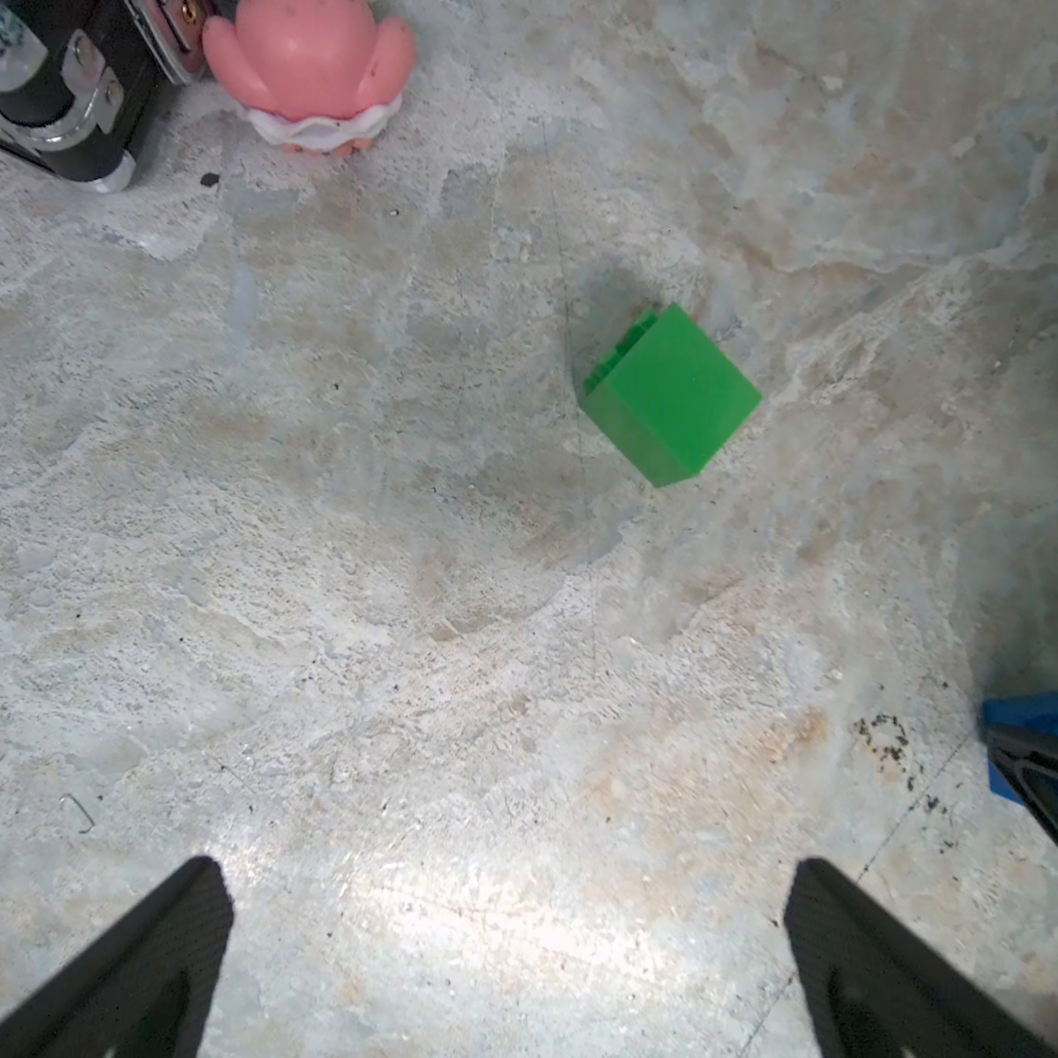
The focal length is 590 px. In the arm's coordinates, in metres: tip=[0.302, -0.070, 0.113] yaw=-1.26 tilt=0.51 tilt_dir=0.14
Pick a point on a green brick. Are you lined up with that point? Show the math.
Green brick: at (667, 394)
Spot straight below the gripper: (478, 712)
Error right in the picture: about 0.055 m
Error up in the picture: about 0.094 m
Picture right, in the arm's axes = (cos(yaw), sin(yaw)) = (cos(-1.26), sin(-1.26)) = (0.306, -0.952)
Picture up, in the arm's axes = (-sin(yaw), cos(yaw)) = (0.952, 0.306)
Move = error right * picture right + error up * picture up = 0.055 * (0.306, -0.952) + 0.094 * (0.952, 0.306) = (0.106, -0.024) m
New position = tip + move = (0.302, -0.070) + (0.106, -0.024) = (0.408, -0.094) m
Length of the move = sqrt(0.106^2 + (-0.024)^2) = 0.109 m
Lined up (within 0.02 m)? 0.109 >= 0.02, so no
